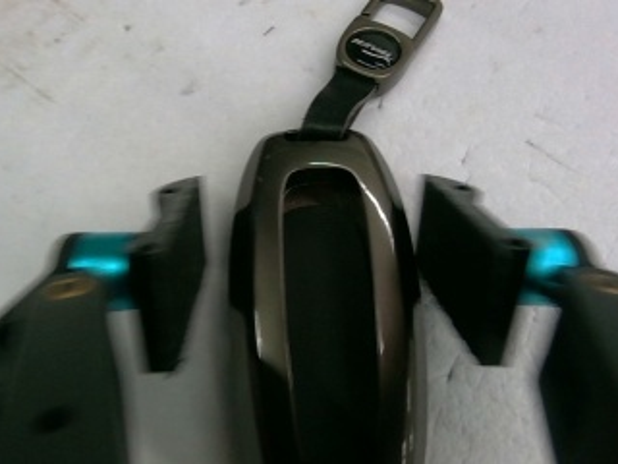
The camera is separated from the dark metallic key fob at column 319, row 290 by 8.9 cm.
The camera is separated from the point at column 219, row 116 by 11.9 cm.
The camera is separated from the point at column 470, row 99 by 12.7 cm.
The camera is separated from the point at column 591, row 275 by 7.0 cm.
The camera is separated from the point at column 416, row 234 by 10.2 cm.
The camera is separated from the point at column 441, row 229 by 9.0 cm.
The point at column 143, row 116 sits 11.7 cm from the camera.
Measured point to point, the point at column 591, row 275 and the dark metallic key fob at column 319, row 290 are 4.7 cm apart.
